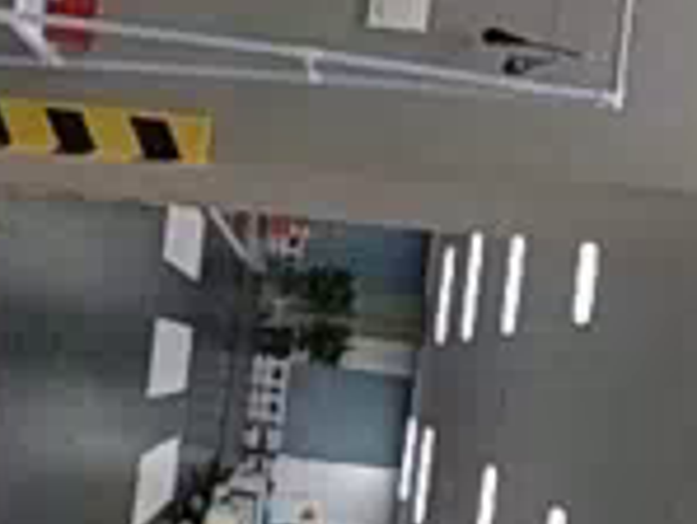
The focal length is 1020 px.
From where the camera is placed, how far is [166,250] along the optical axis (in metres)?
6.807

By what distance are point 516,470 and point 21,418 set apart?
16.879 ft

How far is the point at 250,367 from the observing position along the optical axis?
1191.6cm

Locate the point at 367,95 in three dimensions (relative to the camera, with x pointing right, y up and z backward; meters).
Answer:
(0.030, 0.349, -2.224)

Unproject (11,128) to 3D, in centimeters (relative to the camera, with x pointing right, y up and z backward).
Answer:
(-75.1, 30.0, -220.3)

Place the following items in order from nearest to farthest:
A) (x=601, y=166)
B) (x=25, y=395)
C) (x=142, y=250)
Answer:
(x=601, y=166) < (x=25, y=395) < (x=142, y=250)

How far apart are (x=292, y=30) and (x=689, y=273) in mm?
3288

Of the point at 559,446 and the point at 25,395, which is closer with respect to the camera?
the point at 25,395

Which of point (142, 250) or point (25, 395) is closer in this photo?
point (25, 395)

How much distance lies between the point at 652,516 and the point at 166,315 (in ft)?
11.379

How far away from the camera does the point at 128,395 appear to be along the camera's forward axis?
5973 mm

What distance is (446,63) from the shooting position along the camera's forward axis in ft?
7.314

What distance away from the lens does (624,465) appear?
5.564 m

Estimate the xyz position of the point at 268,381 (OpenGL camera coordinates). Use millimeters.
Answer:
(-957, -1409, -11888)

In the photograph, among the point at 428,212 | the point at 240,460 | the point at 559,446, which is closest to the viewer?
the point at 428,212

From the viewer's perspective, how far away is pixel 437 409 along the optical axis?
1101.6 cm

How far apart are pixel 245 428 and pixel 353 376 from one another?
1390 millimetres

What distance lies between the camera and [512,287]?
9182mm

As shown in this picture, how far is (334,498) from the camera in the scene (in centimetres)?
1174.2

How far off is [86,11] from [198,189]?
0.741 meters

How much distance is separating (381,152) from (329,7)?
33.1cm

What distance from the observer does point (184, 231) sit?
293.15 inches

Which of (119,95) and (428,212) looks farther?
(428,212)
